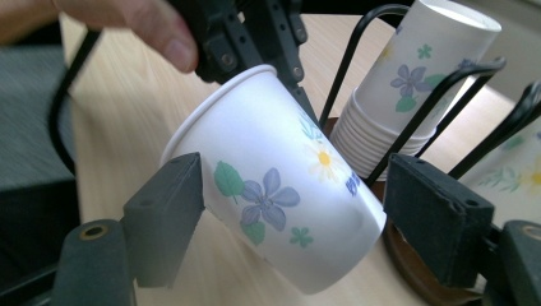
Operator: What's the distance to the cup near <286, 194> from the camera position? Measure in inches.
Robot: Its depth is about 4.0 inches.
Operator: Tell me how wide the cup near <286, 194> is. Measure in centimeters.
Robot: About 5.4 centimeters, judging by the image.
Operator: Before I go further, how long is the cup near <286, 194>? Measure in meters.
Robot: About 0.082 meters.
